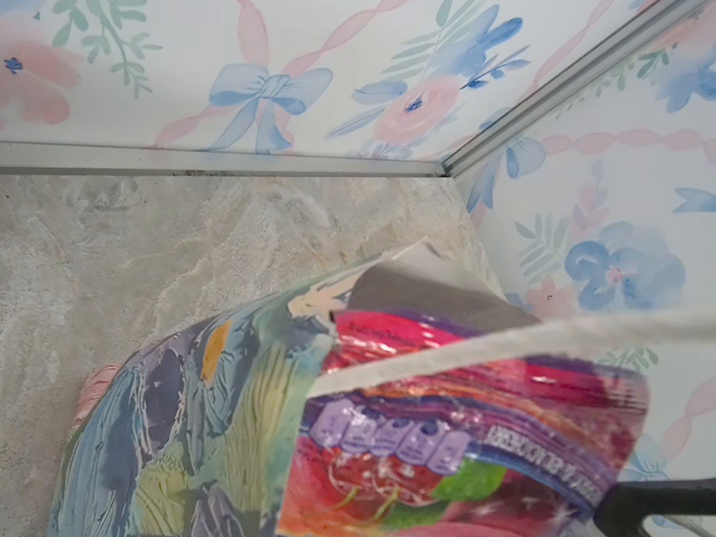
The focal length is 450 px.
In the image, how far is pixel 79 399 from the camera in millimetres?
284

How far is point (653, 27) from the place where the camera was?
0.76 meters

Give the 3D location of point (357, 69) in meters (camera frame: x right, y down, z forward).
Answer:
(-0.008, -0.198, 0.532)

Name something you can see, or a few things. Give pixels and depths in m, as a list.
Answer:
- paper bag [168,490]: 0.113 m

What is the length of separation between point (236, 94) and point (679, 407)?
758 mm

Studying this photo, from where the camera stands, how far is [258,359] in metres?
0.10

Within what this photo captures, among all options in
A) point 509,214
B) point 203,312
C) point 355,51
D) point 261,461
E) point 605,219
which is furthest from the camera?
point 509,214

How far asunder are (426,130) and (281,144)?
0.898 feet

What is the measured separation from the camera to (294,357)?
0.312 ft

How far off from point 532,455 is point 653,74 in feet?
2.57

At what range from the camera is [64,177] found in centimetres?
34.6

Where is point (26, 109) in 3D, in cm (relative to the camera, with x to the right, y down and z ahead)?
(-26.2, -11.9, 32.8)

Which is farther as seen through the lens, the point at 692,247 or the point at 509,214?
the point at 509,214

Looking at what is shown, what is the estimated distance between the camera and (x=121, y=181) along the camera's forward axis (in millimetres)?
384

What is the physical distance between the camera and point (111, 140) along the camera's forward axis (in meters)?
0.41

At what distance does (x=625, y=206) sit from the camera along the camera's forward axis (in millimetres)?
800

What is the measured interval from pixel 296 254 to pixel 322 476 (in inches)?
16.02

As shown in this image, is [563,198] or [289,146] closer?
[289,146]
